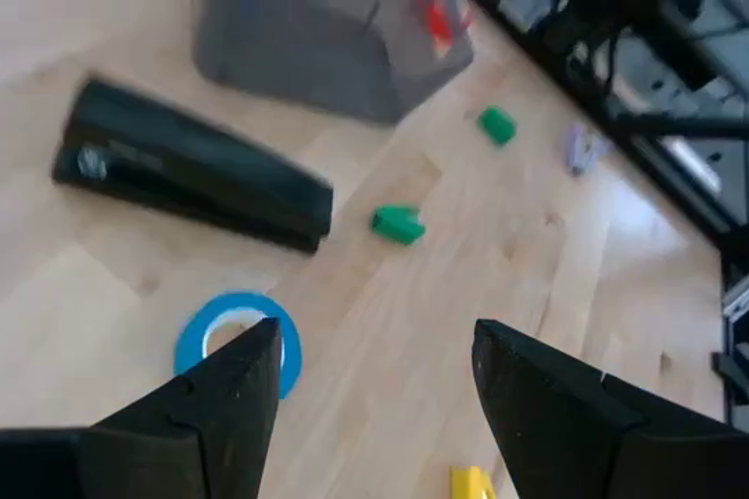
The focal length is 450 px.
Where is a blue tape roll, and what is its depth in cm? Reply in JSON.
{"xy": [240, 305], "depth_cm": 23.2}
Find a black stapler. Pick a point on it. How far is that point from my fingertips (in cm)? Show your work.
Where the fingertips would meet: pixel (374, 333), depth ~ 11.0 cm
Black stapler: pixel (142, 153), depth ~ 21.6 cm
Ahead = object depth - fingertip depth = 21.6 - 11.0 = 10.6 cm
Right of the fingertips ~ -10.2 cm
Down from the fingertips ~ -6.8 cm
Straight-line distance = sqrt(ahead**2 + right**2 + down**2) = sqrt(10.6**2 + (-10.2)**2 + (-6.8)**2) = 16.2 cm
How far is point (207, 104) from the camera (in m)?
0.30
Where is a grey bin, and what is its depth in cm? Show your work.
Location: (339, 56)
Opposite edges: (196, 62), (469, 62)
Size in the image = 469 - 196 = 273 px
Physical size ~ 19.9 cm
Distance = focal length * physical size / size in the image = 450 * 19.9 / 273 = 32.8 cm
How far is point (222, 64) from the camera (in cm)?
30.2
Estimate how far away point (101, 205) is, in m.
0.24
